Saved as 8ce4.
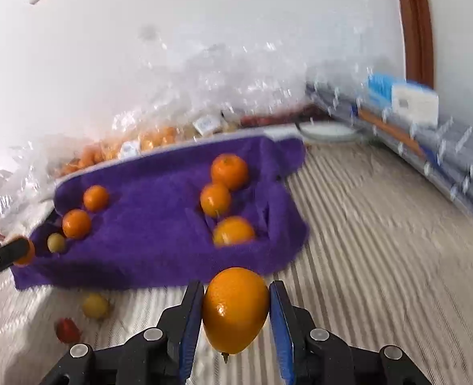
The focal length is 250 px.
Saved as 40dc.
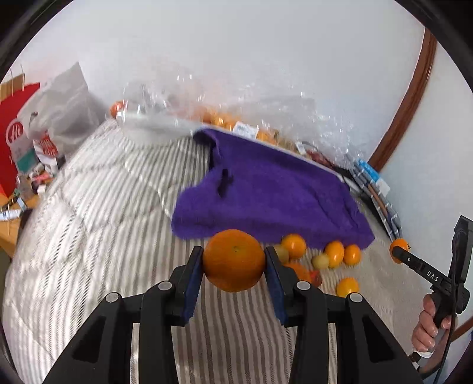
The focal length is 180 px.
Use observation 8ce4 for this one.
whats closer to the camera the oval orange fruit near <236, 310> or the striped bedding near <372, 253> The oval orange fruit.
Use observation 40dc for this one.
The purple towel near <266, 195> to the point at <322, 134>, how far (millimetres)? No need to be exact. 365 millimeters.
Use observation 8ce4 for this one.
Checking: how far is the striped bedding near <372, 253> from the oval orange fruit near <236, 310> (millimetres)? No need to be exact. 150 millimeters.
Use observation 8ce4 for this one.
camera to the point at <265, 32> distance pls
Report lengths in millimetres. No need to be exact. 427 millimeters.
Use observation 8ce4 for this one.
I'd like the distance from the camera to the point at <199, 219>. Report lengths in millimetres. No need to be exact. 251 millimeters.
